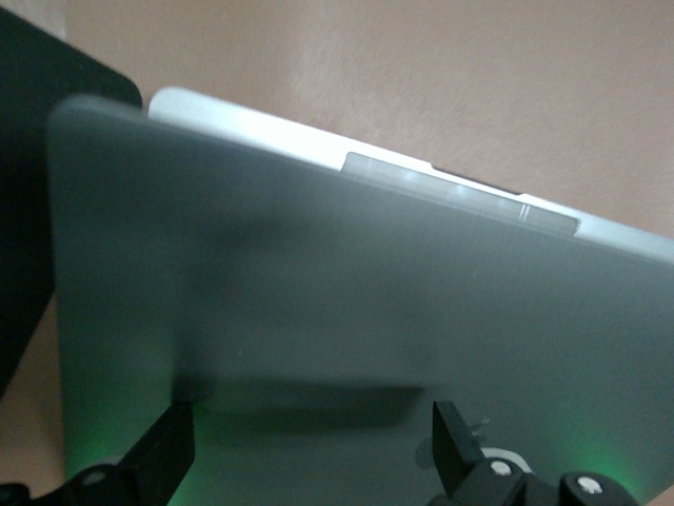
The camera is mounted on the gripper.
**how far away is the surface at 145,344 from the surface at 605,240
Use cm.**
Close to 23.3 centimeters.

**Please report the distance between the lens and the lid at pixel 316,294. Use cm.**
Roughly 13.3 centimeters from the viewpoint.

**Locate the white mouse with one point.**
I can't tell, because I don't see any white mouse.

**depth of the surface at 353,187
Use cm.**
About 11.6 centimeters from the camera.

